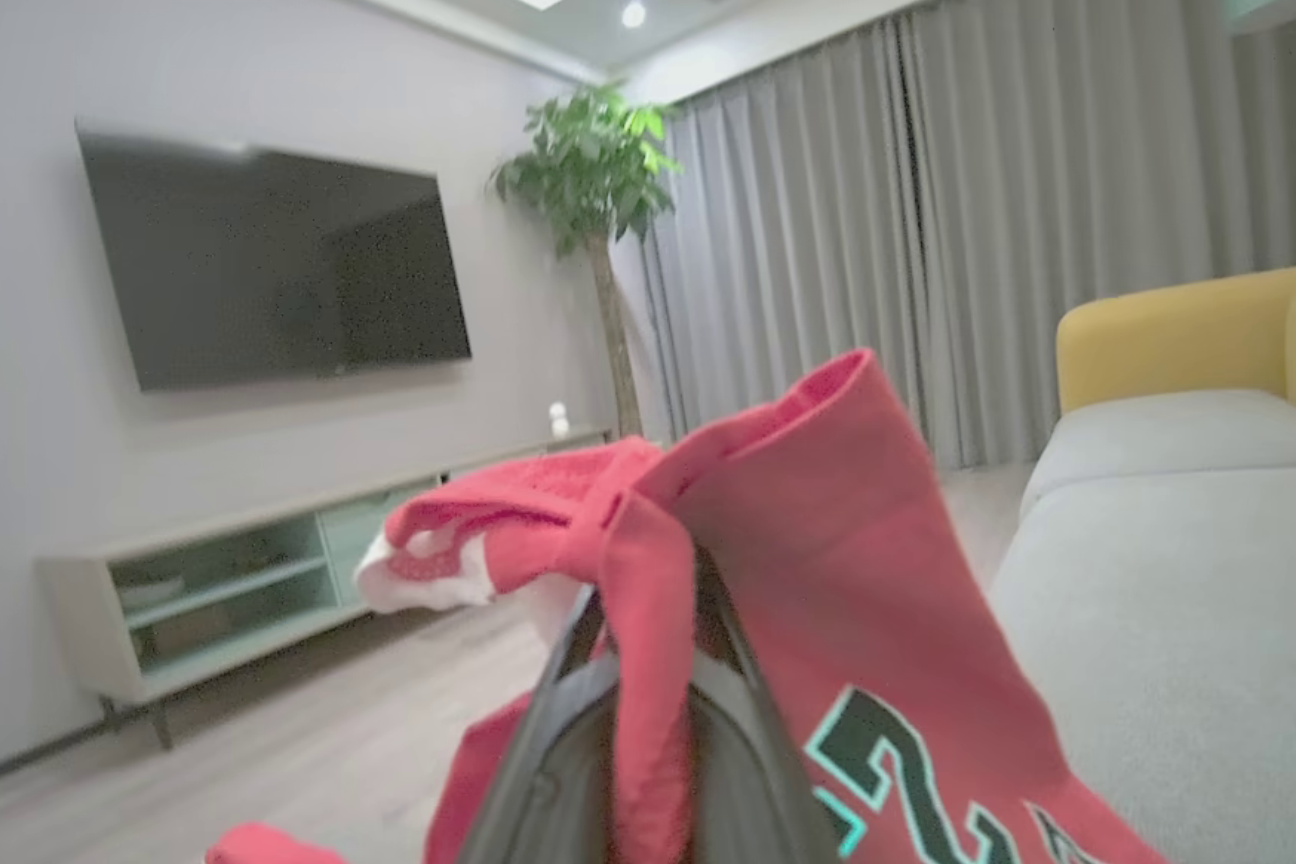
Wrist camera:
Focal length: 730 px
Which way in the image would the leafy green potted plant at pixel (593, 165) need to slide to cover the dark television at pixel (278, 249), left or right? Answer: left
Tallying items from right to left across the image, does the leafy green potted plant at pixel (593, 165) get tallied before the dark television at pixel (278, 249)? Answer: yes
